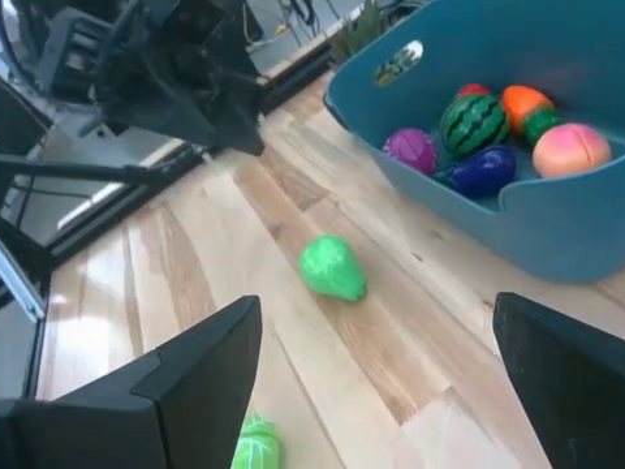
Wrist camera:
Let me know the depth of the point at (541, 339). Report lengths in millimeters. about 82mm
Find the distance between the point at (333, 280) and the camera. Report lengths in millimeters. about 346mm
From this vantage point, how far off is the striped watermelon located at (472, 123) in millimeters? about 362mm
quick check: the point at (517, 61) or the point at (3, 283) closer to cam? the point at (517, 61)
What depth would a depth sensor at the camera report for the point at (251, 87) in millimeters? about 369mm
